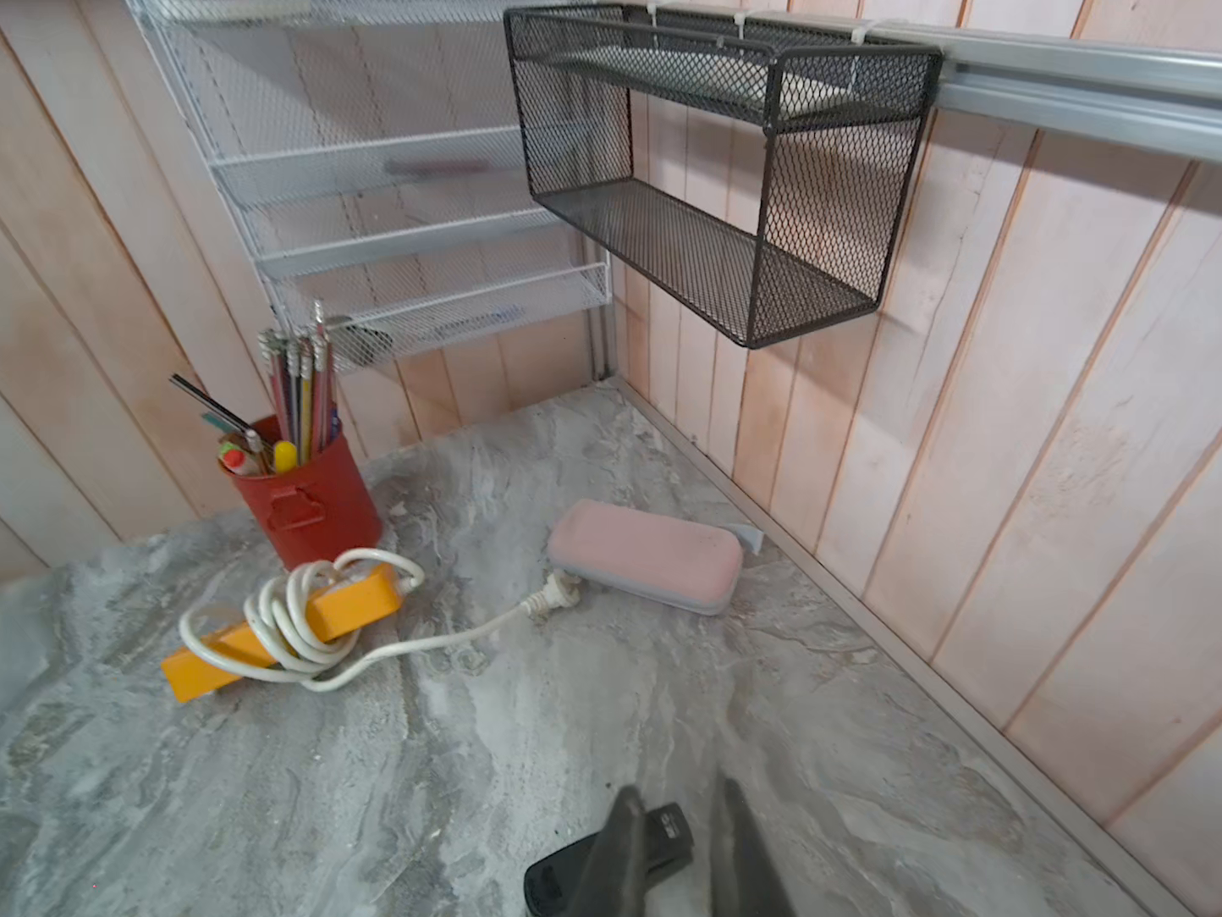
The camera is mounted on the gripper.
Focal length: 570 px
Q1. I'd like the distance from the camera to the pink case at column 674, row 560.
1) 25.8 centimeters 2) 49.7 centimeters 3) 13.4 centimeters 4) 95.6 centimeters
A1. 2) 49.7 centimeters

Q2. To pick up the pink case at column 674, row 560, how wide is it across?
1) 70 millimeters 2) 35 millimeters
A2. 1) 70 millimeters

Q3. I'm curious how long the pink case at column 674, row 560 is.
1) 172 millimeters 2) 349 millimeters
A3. 1) 172 millimeters

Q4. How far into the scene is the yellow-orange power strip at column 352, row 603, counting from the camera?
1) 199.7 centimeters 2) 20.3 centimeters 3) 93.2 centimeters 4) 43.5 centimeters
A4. 4) 43.5 centimeters

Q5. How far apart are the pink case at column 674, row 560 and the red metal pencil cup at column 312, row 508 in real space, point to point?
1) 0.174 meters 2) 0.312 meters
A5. 2) 0.312 meters

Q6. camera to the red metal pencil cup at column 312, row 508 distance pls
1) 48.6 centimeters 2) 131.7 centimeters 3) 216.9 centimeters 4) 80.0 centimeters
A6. 1) 48.6 centimeters

